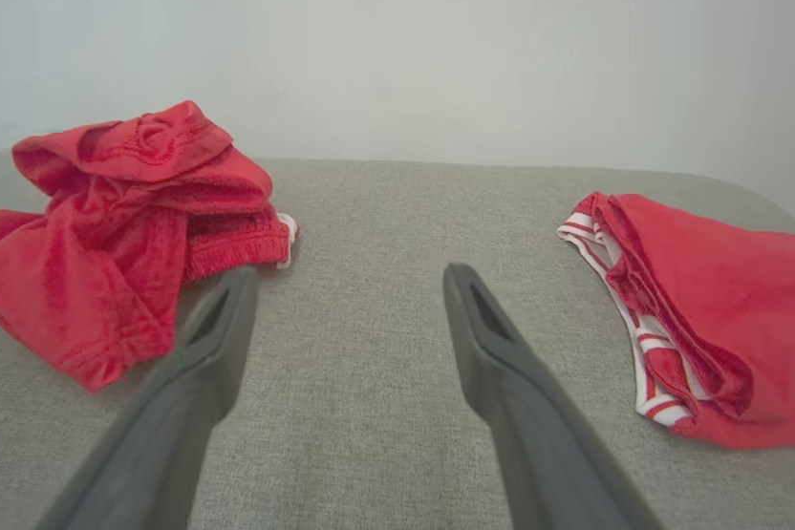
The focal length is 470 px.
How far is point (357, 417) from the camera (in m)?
0.213
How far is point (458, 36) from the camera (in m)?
0.539
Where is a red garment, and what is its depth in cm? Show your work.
Position in the image: (159, 219)
Endpoints: (43, 137), (175, 308)
Span in the image = √((175 − 43)² + (308 − 137)²) = 216 px
True span ≈ 9.9 cm
Depth = focal length × true span / span in the image = 470 × 9.9 / 216 = 21.5 cm
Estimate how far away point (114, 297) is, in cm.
20.7
